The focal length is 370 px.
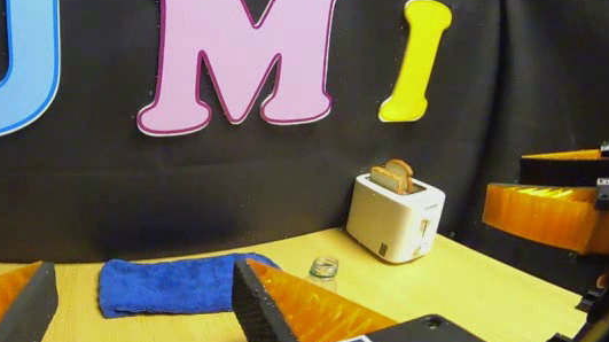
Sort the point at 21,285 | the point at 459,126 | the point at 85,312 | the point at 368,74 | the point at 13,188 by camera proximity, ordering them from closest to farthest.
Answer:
the point at 21,285, the point at 13,188, the point at 85,312, the point at 368,74, the point at 459,126

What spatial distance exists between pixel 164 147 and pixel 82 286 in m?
0.347

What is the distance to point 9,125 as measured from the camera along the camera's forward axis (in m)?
0.372

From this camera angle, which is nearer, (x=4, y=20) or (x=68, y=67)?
(x=4, y=20)

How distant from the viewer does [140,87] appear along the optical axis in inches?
18.59

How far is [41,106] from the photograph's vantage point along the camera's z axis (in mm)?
389

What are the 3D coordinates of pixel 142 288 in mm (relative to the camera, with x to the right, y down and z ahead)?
(-260, 248, 590)

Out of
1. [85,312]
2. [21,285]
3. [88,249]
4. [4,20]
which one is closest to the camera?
[21,285]

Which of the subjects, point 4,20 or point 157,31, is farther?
point 157,31

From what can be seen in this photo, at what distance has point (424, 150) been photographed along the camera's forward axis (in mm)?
922

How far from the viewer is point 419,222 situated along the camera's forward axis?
2.392ft

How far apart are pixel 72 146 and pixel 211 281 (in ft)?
1.250

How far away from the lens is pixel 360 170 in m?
0.832

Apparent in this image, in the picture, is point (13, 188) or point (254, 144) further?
point (254, 144)

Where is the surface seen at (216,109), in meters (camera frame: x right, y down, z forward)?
(-0.137, -0.108, 0.559)

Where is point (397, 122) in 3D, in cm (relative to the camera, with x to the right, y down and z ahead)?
(21.5, -10.9, 81.8)

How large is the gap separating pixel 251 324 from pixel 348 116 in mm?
638

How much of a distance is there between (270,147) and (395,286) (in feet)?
1.374

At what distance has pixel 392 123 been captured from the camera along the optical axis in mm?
811

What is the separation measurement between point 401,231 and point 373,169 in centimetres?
18.1

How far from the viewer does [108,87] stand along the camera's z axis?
44.5cm

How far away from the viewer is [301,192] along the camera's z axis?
0.767 metres

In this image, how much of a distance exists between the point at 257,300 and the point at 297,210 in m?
0.679
